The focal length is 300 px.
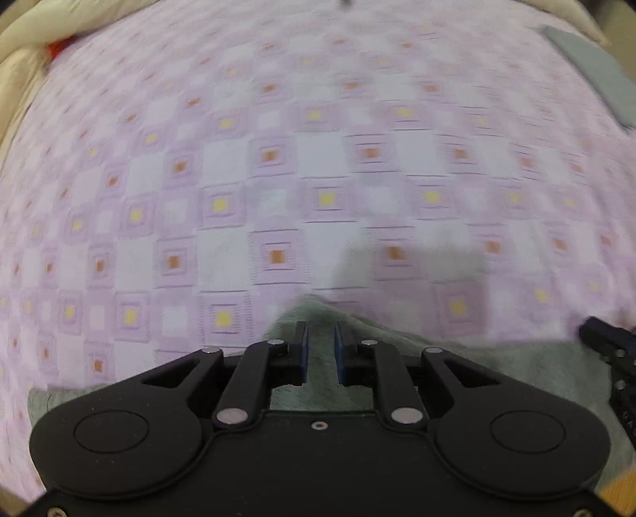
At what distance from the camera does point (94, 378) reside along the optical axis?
6.75 inches

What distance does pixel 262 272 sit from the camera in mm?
190

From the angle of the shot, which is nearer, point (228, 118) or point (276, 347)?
point (276, 347)

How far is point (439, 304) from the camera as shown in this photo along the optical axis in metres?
0.180

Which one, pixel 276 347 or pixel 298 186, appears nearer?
pixel 276 347

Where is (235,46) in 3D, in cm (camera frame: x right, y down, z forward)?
(-9.9, -24.7, 25.9)

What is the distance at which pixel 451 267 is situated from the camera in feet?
0.611

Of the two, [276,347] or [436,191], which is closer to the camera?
[276,347]

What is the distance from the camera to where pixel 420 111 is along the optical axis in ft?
0.729

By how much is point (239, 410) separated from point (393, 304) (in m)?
0.136

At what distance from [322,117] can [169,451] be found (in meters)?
0.237

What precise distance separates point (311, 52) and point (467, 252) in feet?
0.802

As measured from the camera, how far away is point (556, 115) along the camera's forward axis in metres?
0.228

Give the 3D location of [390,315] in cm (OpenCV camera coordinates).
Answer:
(4.2, 3.2, 18.0)

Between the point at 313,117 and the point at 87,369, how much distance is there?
0.280m

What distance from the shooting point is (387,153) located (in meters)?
0.210

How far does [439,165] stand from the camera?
0.679 ft

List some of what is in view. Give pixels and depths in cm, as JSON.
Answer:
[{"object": "grey-green pants", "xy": [516, 362], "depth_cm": 16.5}, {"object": "purple checked bed sheet", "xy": [318, 158], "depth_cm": 21.1}]
